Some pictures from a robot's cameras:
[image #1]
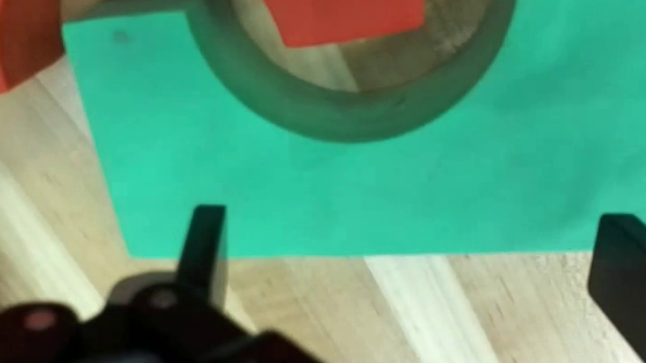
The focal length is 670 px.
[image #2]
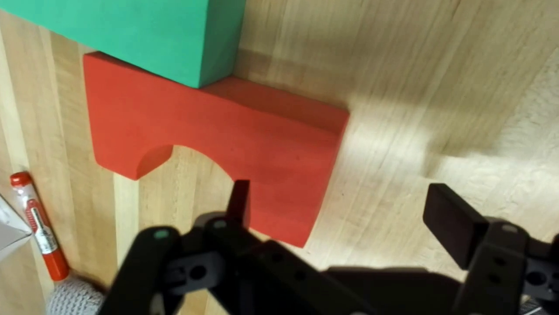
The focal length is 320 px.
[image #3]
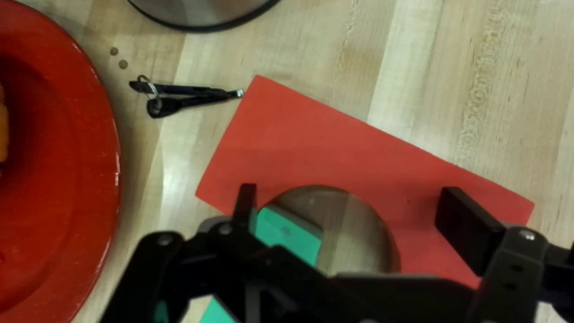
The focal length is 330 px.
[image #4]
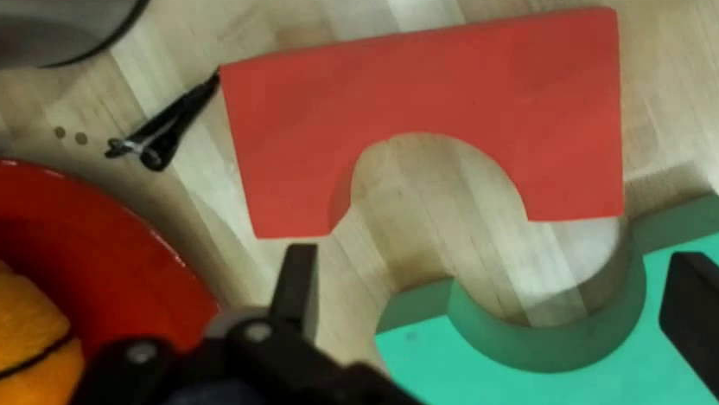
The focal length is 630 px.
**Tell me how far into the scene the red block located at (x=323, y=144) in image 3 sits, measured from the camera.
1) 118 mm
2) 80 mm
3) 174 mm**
3

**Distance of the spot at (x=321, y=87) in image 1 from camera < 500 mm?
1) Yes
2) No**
1

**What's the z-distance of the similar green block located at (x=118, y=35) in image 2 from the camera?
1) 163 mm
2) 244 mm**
1

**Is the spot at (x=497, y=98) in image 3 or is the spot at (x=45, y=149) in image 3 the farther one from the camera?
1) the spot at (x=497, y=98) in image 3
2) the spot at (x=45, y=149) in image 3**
2

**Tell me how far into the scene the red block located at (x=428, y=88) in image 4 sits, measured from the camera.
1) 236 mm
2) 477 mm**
1

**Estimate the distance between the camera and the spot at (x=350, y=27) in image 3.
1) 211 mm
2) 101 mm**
1

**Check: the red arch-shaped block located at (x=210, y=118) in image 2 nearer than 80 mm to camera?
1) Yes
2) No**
2

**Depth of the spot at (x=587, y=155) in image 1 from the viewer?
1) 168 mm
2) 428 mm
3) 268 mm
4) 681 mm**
1

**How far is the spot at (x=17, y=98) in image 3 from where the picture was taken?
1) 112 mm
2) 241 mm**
2

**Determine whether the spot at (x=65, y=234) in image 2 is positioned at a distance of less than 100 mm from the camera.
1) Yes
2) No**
2

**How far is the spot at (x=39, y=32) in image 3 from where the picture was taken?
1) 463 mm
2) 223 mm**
2

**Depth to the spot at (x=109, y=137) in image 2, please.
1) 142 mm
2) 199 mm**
2

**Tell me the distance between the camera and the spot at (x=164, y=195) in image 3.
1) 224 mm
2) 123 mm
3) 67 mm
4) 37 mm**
1

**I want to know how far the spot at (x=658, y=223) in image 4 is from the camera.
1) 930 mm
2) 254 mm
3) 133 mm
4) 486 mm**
2

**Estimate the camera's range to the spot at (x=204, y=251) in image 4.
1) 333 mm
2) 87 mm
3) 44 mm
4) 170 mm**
1

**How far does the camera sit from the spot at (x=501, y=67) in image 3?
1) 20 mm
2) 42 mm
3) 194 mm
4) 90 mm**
3

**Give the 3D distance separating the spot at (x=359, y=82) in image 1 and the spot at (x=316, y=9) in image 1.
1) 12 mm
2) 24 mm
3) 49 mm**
3

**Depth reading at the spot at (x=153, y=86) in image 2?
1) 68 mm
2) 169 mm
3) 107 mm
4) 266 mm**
2

